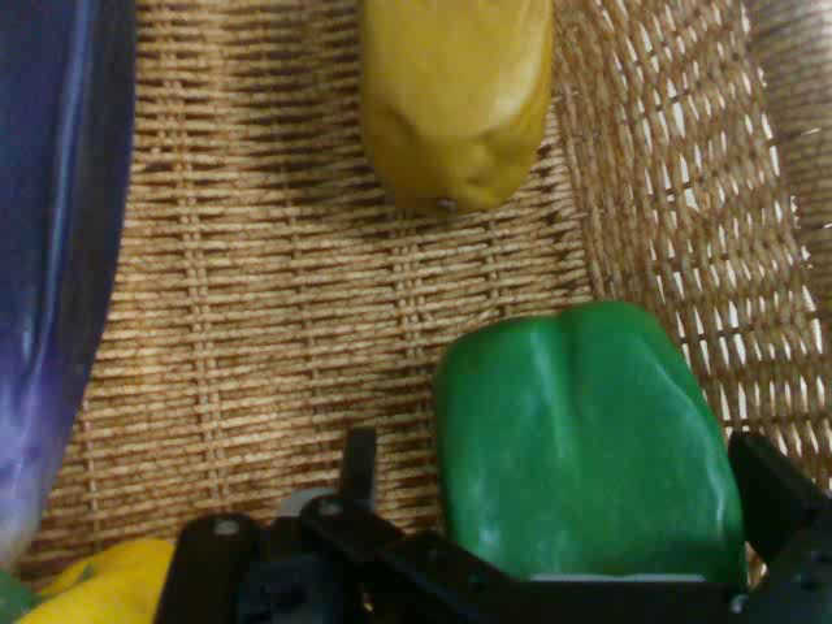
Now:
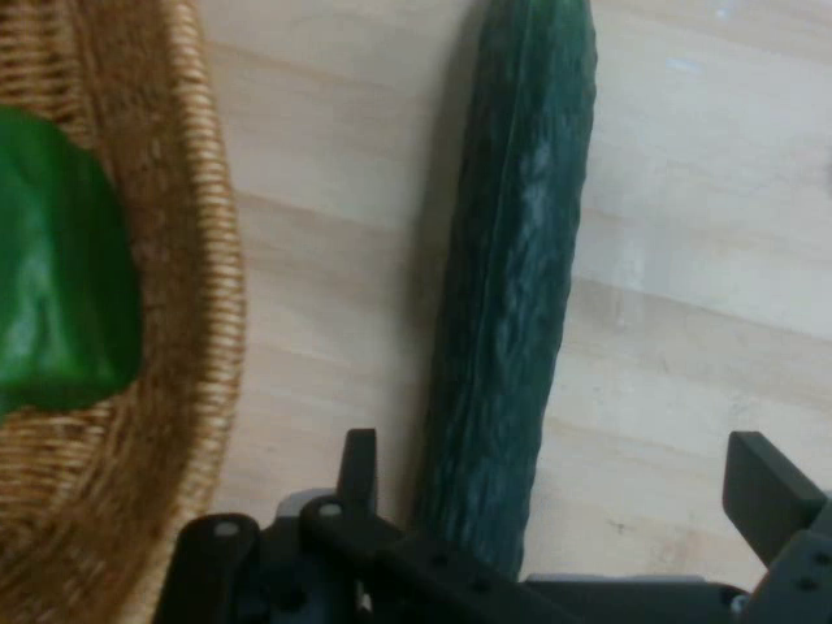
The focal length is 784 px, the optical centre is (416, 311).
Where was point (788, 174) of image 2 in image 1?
out of view
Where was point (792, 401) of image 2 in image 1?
out of view
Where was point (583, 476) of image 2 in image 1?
out of view
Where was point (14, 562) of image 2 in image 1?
out of view
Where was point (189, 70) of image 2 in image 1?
out of view
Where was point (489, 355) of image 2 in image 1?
out of view
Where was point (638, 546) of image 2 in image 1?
out of view
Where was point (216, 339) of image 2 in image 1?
out of view
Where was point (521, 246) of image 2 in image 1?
out of view
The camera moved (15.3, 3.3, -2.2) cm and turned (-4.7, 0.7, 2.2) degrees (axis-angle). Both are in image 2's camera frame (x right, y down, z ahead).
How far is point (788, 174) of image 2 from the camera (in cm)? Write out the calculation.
In image 1: out of view, so can't triangulate
Depth ≈ 28.0 cm
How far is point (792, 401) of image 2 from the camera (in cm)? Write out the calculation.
In image 1: out of view, so can't triangulate
Depth ≈ 27.1 cm
